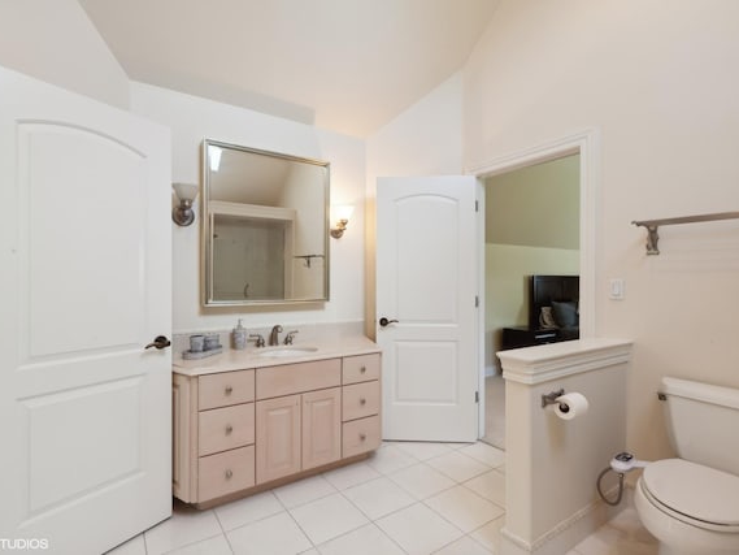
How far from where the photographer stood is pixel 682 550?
130 centimetres

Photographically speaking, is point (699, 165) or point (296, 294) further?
point (296, 294)

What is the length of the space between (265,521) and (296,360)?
2.60 ft

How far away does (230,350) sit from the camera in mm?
2357

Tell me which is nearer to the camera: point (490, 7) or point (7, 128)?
point (7, 128)

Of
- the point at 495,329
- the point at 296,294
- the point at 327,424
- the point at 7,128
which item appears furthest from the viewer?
the point at 495,329

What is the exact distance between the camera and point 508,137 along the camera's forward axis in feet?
8.42

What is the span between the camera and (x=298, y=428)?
212 centimetres

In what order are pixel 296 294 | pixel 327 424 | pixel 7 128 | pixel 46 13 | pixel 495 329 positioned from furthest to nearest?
1. pixel 495 329
2. pixel 296 294
3. pixel 327 424
4. pixel 46 13
5. pixel 7 128

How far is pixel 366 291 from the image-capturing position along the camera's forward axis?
3097 mm

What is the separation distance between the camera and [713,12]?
5.74 feet

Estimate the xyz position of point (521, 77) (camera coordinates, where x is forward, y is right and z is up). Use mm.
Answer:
(2497, 1001, 1321)

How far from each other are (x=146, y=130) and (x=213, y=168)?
0.64 meters

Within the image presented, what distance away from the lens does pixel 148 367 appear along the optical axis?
173 cm

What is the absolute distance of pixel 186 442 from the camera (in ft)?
5.93

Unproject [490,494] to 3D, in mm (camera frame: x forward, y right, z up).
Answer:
(2102, 672, -1212)

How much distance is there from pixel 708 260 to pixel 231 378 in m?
2.35

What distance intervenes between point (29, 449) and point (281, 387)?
1058mm

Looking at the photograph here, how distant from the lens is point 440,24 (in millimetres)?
2467

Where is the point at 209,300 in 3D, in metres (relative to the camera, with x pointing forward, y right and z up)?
(2.34, -1.02, -0.15)

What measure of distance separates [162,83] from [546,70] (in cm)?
237

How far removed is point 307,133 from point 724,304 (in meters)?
2.65

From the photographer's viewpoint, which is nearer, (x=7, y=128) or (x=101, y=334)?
(x=7, y=128)
